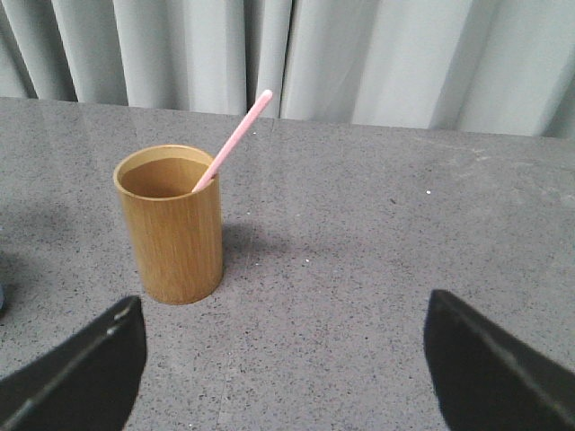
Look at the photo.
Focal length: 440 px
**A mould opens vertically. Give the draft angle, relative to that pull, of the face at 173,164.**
6 degrees.

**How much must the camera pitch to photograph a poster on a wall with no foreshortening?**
41 degrees.

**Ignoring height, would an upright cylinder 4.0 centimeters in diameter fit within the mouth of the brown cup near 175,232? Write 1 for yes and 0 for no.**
1

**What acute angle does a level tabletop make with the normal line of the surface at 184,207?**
3 degrees.

